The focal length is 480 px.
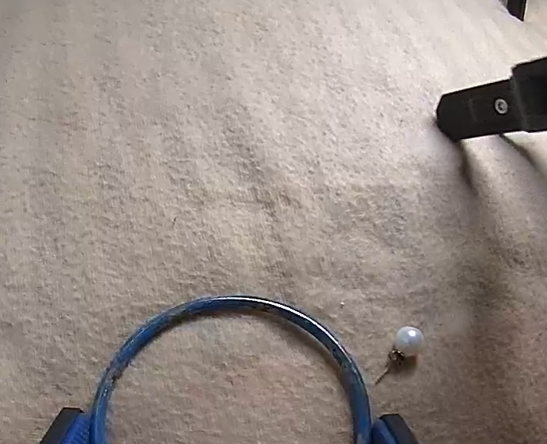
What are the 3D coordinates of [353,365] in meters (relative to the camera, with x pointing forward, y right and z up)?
(0.124, 0.022, -0.038)

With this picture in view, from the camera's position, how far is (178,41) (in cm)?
18.3

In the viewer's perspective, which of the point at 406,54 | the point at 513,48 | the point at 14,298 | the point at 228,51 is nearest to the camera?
the point at 14,298

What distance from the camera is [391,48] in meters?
0.204

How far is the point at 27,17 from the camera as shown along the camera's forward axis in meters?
0.182

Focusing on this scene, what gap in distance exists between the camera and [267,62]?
0.183 m

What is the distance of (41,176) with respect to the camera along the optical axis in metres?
0.140

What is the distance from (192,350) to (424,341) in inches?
2.60

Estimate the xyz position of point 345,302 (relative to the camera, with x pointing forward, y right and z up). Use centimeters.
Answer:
(13.4, 2.1, -2.2)

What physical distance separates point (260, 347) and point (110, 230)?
0.178 ft

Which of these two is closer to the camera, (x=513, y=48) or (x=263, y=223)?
(x=263, y=223)

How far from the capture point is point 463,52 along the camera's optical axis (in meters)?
0.216

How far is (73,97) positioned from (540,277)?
17.7 centimetres

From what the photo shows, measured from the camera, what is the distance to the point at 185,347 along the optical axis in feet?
0.393

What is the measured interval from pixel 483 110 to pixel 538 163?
0.047 m

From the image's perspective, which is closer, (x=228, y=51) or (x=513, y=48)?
(x=228, y=51)

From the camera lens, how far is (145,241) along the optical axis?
13.4cm

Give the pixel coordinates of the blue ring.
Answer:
(229, 426)
